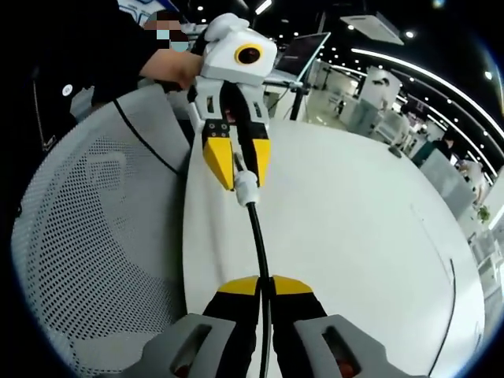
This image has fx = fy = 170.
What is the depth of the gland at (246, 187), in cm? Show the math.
True size ~ 1.9 cm
Endpoints: (236, 190), (256, 185)
Size in the image = sqrt((256 - 236)**2 + (190 - 185)**2) = 21 px
Depth = focal length * true size / size in the image = 170 * 1.9 / 21 = 15.4 cm
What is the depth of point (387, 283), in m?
0.180
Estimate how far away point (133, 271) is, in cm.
12.2
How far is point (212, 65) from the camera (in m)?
0.130
